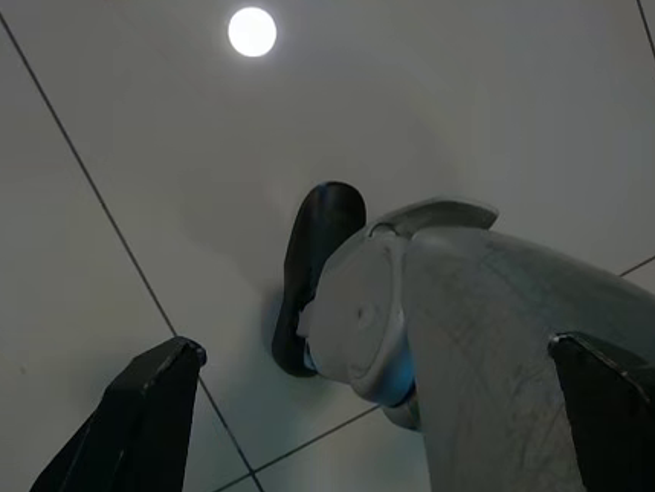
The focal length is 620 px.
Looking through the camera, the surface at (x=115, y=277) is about 58.5 centimetres away.
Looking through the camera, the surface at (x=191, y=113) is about 59.3 centimetres away.
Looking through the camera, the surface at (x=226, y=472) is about 61.7 centimetres away.
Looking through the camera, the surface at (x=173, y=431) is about 9.4 centimetres away.
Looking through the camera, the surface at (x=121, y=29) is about 58.0 centimetres away.
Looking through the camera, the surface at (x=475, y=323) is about 16.8 centimetres away.
